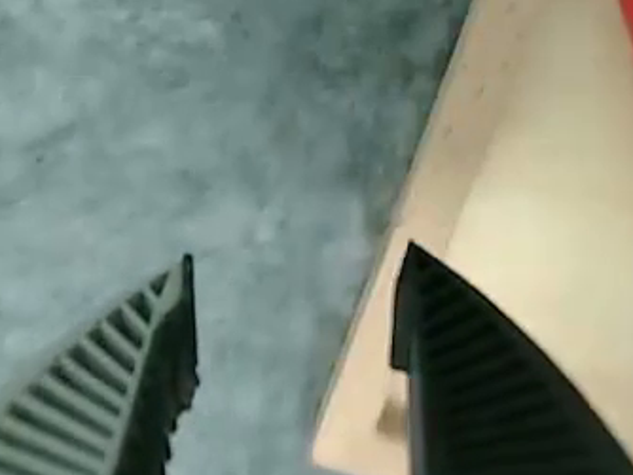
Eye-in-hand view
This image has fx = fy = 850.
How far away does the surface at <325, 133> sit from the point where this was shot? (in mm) approximately 155 mm
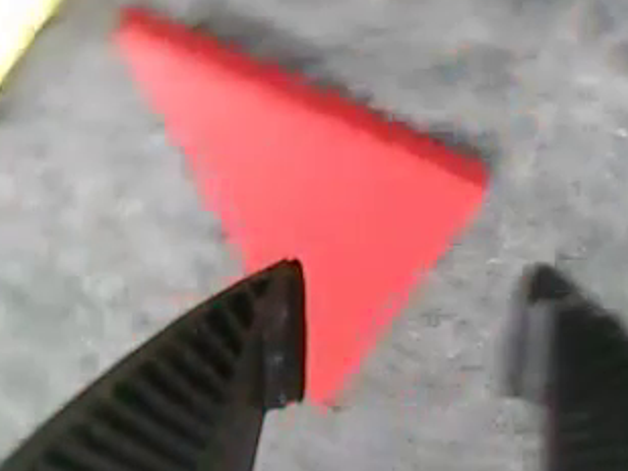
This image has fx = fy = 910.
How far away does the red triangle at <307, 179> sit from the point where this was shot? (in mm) approximately 165 mm
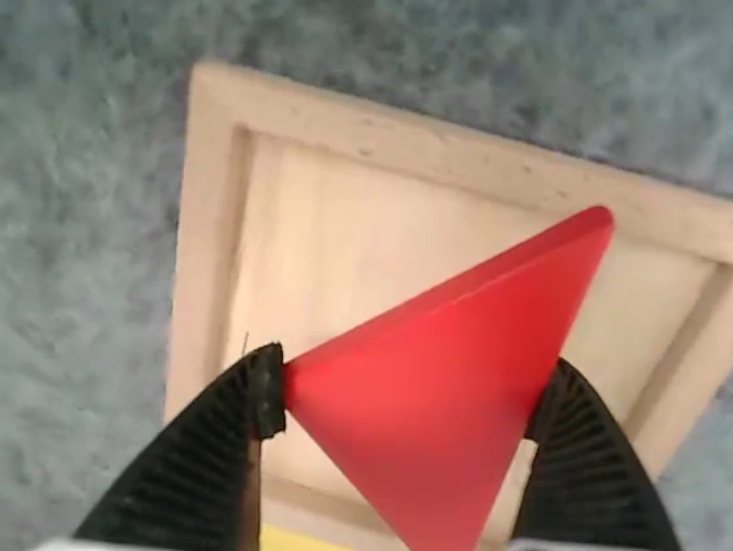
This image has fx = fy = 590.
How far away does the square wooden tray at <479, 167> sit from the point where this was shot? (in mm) approximately 116 mm
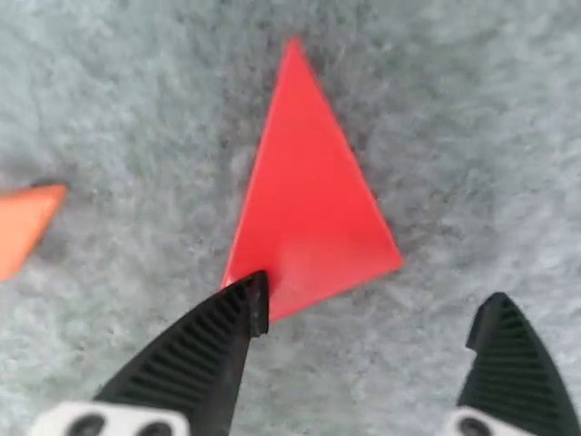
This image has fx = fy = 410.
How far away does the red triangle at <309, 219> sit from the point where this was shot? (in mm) approximately 116 mm
